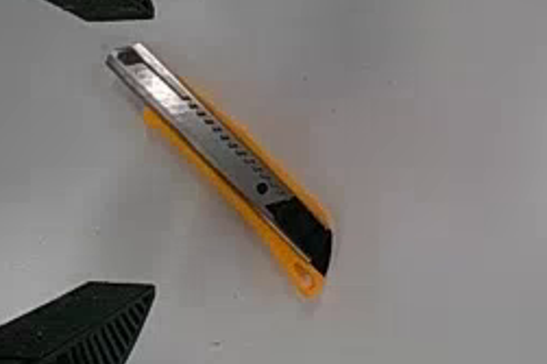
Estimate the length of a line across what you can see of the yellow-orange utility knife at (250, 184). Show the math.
Real size: about 14.8 cm
Edges: (128, 47), (327, 269)
Apparent size = sqrt((327 - 128)^2 + (269 - 47)^2) = 298 px
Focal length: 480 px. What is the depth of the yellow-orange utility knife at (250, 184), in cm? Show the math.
Distance = focal length * real size / apparent size = 480 * 14.8 / 298 = 23.8 cm
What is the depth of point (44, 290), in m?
0.219
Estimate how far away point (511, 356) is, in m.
0.258
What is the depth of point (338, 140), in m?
0.259
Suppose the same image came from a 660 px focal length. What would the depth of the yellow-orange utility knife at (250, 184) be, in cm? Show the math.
Distance = focal length * real size / apparent size = 660 * 14.8 / 298 = 32.8 cm
